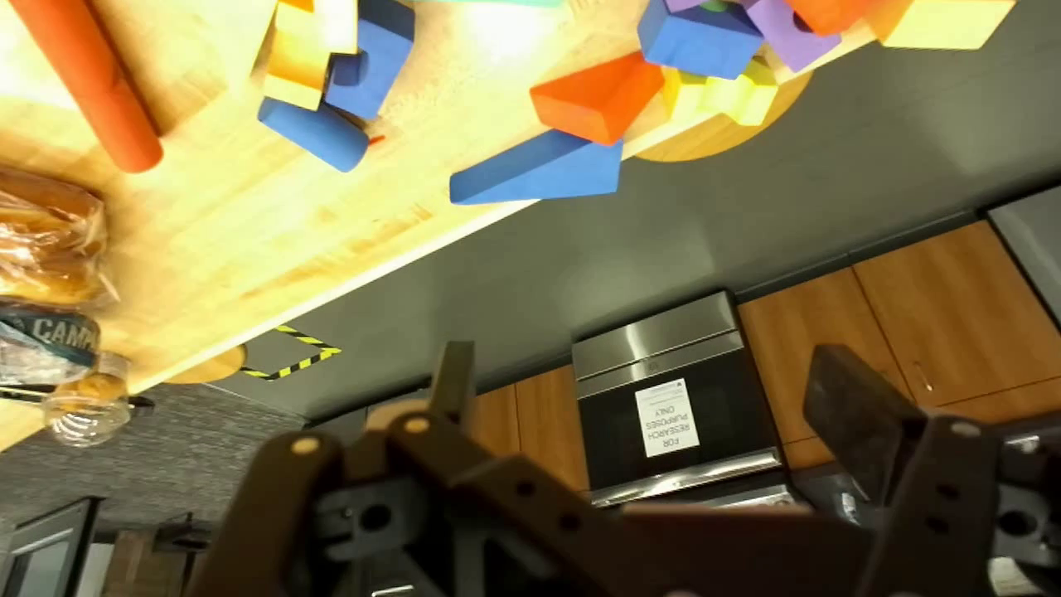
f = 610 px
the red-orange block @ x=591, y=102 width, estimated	0.060 metres
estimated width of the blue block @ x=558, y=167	0.050 metres
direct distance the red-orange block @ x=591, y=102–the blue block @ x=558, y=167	0.067 metres
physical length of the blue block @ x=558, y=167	0.141 metres
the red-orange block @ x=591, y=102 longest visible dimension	0.095 metres
